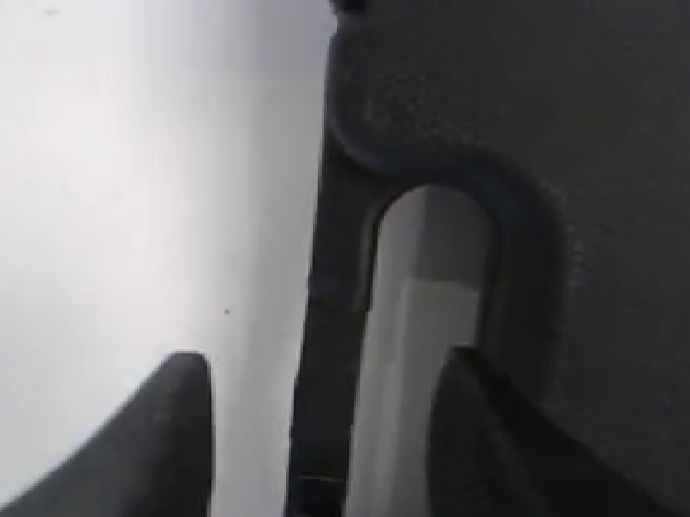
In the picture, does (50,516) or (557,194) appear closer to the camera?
(50,516)

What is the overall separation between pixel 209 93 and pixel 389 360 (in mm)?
87

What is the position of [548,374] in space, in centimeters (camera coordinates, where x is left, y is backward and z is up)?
(-4.1, -17.2, -2.3)

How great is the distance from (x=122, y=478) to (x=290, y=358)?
15.8 cm

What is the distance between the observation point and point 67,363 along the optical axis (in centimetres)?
24.7

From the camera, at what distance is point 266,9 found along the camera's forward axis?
218 mm

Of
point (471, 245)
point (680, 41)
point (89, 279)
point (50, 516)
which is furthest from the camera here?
point (89, 279)

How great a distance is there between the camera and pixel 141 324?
0.242 meters

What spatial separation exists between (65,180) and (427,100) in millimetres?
120

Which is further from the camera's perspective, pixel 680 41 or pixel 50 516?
pixel 680 41

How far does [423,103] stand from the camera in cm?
16.1

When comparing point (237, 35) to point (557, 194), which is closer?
point (557, 194)

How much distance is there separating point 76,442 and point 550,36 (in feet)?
0.591

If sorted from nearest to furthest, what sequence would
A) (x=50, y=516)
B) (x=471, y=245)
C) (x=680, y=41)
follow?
(x=50, y=516)
(x=680, y=41)
(x=471, y=245)

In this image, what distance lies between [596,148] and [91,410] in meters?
0.165

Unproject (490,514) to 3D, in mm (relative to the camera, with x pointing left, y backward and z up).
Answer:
(-15, -92, -27)

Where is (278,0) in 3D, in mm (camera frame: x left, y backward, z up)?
(17, -218, 67)

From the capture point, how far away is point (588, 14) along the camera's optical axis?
0.154 meters

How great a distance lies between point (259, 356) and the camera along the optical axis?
240 millimetres

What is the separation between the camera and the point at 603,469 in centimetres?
8.7

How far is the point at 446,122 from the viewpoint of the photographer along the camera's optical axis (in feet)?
0.531

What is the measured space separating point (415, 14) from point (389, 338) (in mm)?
95

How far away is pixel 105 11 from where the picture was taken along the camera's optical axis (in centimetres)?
22.3
